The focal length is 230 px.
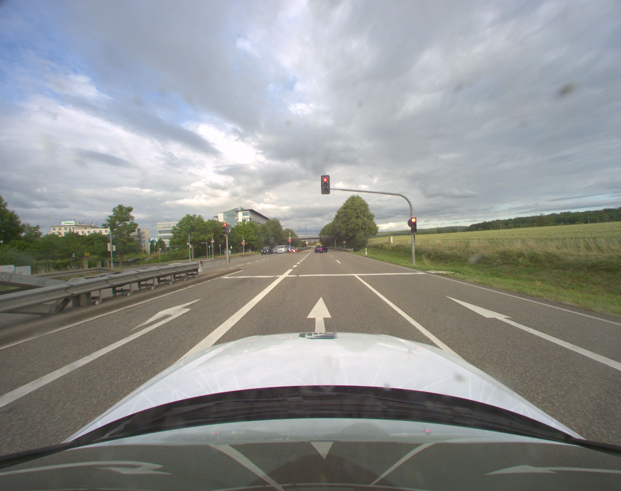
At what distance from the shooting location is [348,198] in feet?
187

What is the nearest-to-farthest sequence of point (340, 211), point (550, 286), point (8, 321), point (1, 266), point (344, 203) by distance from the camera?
point (8, 321) → point (550, 286) → point (1, 266) → point (344, 203) → point (340, 211)

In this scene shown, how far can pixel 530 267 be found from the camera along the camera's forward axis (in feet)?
36.0

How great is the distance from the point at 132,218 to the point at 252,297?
60047mm

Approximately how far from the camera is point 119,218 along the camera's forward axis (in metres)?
48.0

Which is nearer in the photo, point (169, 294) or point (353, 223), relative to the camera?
point (169, 294)

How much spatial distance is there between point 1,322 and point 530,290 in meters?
14.0

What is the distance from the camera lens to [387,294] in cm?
698

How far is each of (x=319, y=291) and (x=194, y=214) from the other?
197ft

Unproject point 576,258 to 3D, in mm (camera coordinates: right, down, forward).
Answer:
(10721, 586, 9519)

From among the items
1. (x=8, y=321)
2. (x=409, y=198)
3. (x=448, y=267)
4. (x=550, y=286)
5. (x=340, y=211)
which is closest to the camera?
(x=8, y=321)

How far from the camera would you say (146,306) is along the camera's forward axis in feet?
20.5

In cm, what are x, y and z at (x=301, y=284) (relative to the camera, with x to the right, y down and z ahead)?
(-53, 156, 910)

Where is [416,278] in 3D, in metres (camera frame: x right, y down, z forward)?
(4.44, 1.48, 10.15)

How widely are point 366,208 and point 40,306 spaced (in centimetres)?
5805

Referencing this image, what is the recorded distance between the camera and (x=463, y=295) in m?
6.73

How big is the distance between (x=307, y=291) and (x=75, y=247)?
6312cm

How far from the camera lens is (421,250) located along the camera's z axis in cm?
2274

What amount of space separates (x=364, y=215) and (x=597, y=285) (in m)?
51.0

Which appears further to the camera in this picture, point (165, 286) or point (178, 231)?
point (178, 231)

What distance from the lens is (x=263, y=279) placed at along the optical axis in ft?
36.7

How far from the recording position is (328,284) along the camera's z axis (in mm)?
8978

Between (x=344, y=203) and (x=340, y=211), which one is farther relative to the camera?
(x=340, y=211)
